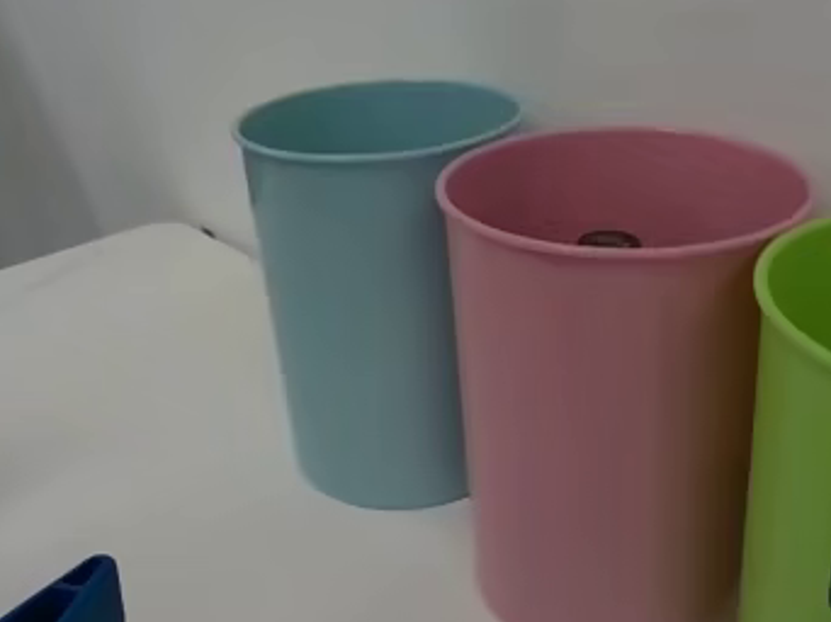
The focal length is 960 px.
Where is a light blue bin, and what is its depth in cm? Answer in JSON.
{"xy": [372, 297], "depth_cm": 50.2}
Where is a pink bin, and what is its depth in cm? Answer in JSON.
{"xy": [618, 419], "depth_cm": 38.9}
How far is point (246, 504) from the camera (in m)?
0.588
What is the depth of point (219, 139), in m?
0.889
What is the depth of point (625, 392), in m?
0.382
